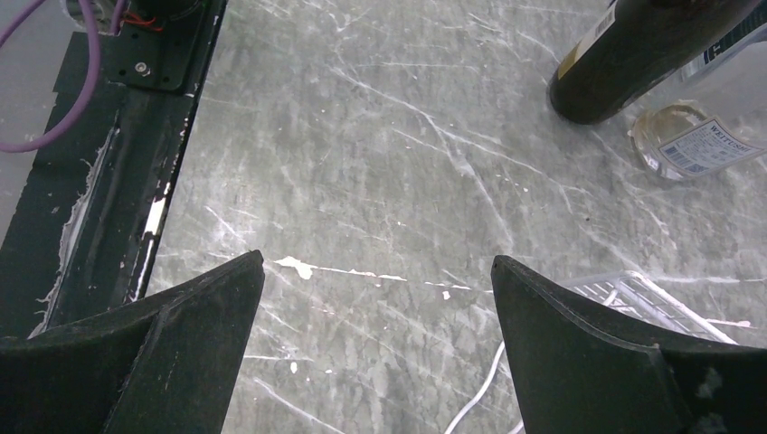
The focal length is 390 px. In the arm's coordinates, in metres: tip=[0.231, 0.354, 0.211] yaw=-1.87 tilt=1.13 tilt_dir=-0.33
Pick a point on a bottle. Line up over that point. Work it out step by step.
Bottle: pixel (650, 33)
Going straight down, the gripper lands at: (366, 295)
Gap right in the picture ≈ 0.200 m
Gap up in the picture ≈ 0.181 m
Picture right, in the arm's axes = (cos(yaw), sin(yaw)) = (cos(-1.87), sin(-1.87)) = (-0.295, -0.956)
Picture up, in the arm's axes = (-sin(yaw), cos(yaw)) = (0.956, -0.295)
Move = gap right × picture right + gap up × picture up = 0.200 × (-0.295, -0.956) + 0.181 × (0.956, -0.295) = (0.114, -0.245) m
Target = tip + move = (0.231, 0.354) + (0.114, -0.245) = (0.345, 0.109) m
Length of the move = √(0.114² + (-0.245)²) = 0.270 m
Lined up before moving (within 0.02 m)? 0.270 ≥ 0.02, so no
